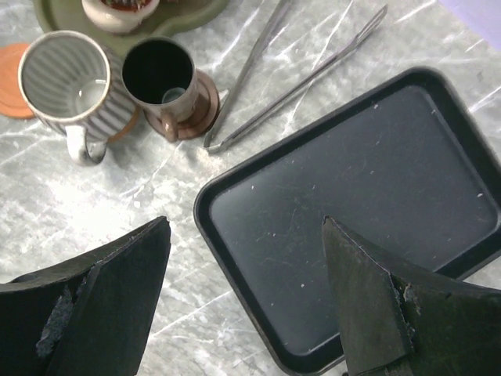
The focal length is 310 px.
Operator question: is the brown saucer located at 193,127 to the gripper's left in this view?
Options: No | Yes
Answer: Yes
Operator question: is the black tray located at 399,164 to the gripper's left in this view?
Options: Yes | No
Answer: No
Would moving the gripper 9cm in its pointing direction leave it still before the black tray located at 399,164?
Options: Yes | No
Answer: Yes
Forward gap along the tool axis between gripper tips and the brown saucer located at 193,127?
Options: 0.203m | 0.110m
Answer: 0.203m
